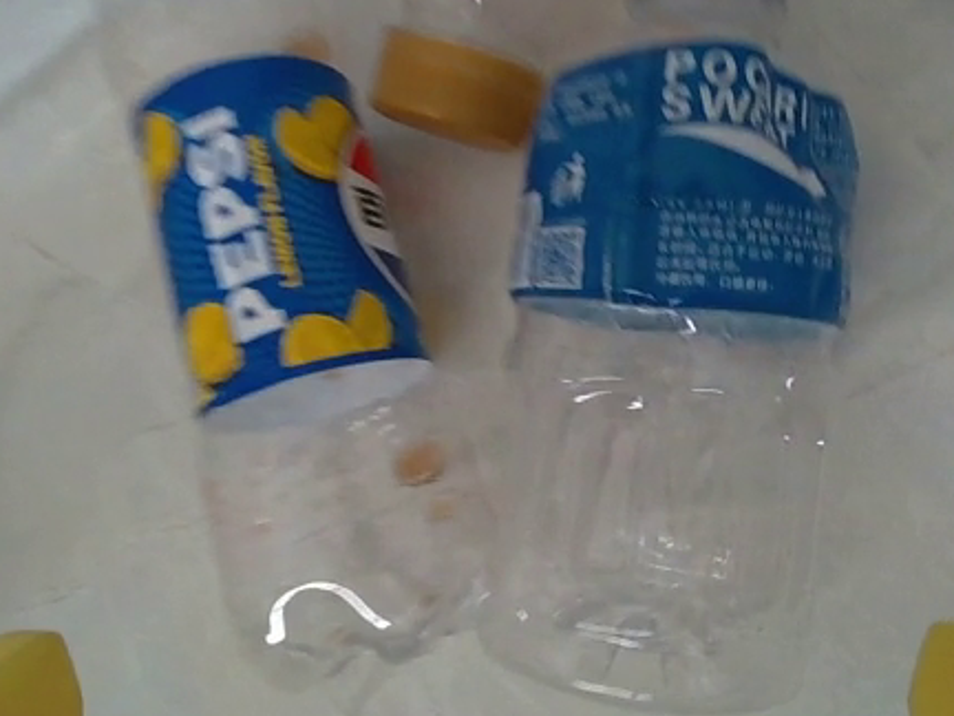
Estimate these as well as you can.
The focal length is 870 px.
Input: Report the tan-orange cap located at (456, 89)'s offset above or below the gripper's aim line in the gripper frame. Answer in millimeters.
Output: 38mm up
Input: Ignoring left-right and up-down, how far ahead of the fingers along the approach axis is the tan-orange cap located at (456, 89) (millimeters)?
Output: 131mm
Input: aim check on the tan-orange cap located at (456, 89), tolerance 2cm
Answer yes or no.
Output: no
